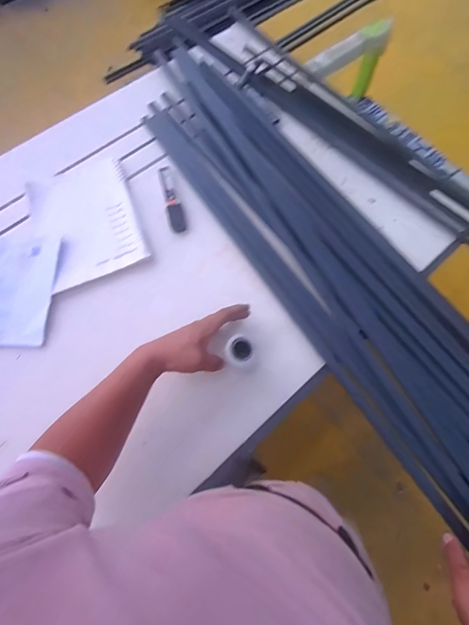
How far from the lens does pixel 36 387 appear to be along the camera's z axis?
1.955 feet

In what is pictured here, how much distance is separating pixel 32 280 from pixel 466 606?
77.4 centimetres

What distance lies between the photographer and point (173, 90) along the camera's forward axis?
77.6cm

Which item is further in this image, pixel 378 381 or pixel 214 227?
pixel 214 227

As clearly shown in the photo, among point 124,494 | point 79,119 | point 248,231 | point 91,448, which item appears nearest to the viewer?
point 91,448

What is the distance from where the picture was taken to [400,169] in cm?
69.7

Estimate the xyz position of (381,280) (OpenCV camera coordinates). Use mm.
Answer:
(268, -61, 604)

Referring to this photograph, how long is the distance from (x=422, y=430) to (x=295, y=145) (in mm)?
613

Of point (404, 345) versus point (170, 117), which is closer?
point (404, 345)

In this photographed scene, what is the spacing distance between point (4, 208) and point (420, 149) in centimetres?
117.1

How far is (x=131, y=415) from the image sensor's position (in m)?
0.491

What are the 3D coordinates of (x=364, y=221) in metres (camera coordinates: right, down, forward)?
(0.261, -0.184, 0.657)

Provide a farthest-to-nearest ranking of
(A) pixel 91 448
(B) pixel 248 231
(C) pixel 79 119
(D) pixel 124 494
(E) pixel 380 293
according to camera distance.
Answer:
(C) pixel 79 119 > (B) pixel 248 231 > (E) pixel 380 293 > (D) pixel 124 494 > (A) pixel 91 448

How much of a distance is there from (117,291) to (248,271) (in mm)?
244

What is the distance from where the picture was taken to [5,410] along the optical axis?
0.581 meters

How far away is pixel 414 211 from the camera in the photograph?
66.2 cm

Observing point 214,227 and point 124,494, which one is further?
point 214,227

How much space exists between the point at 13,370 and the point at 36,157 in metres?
0.464

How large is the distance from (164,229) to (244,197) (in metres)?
0.175

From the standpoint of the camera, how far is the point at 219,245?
65.7cm

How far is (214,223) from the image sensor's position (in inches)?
26.51

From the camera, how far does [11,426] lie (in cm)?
57.8

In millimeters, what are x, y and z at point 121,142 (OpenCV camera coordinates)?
(-251, -383, 743)
